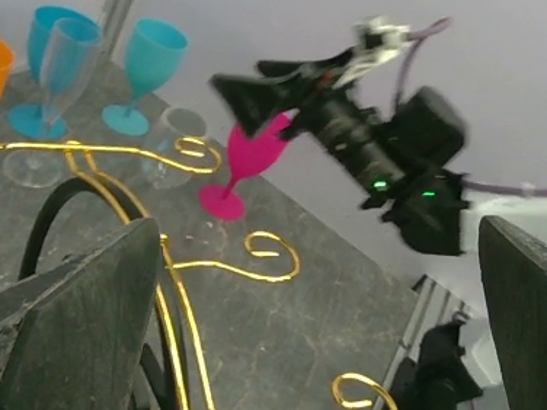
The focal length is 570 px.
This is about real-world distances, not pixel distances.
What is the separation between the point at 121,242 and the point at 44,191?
66.0 centimetres

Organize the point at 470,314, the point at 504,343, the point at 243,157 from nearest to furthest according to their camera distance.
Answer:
the point at 504,343
the point at 243,157
the point at 470,314

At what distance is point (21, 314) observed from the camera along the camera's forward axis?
3.52 inches

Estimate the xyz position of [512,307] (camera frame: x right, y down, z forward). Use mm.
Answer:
(50, 22, 117)

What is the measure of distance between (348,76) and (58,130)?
0.48 metres

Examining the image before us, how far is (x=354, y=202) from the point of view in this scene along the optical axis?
979mm

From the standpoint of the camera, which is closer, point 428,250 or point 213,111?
point 428,250

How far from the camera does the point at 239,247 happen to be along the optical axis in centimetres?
82.8

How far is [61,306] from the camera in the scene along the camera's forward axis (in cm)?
9.8

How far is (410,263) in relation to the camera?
0.99 meters

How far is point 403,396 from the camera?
706mm

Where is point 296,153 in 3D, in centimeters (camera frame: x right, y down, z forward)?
(4.0, -9.1, 98.7)

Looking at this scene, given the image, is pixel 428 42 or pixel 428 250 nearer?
pixel 428 250

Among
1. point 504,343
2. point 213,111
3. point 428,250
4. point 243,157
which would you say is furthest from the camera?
point 213,111

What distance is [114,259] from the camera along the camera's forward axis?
121 millimetres

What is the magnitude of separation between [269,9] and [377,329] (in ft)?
1.74

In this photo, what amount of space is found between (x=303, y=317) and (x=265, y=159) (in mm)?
222

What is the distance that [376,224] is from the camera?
3.221ft

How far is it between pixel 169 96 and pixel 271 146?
37.0 centimetres

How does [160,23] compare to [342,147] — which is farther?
[160,23]

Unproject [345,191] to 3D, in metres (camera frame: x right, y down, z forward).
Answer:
(0.125, -0.025, 0.974)

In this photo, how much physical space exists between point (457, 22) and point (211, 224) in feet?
1.52

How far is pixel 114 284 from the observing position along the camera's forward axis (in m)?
0.12
